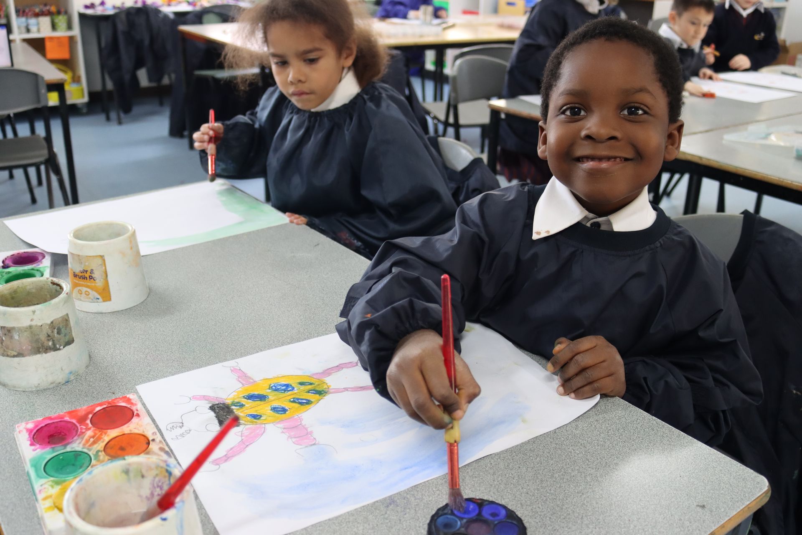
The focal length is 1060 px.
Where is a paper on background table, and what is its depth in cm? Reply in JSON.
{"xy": [742, 90], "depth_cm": 239.8}
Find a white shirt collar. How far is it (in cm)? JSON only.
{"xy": [572, 212], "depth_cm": 109.8}
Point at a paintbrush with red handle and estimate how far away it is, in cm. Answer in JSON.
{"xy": [455, 427], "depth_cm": 90.5}
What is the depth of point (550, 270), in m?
1.107
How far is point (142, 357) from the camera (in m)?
1.063
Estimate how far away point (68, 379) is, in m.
1.025
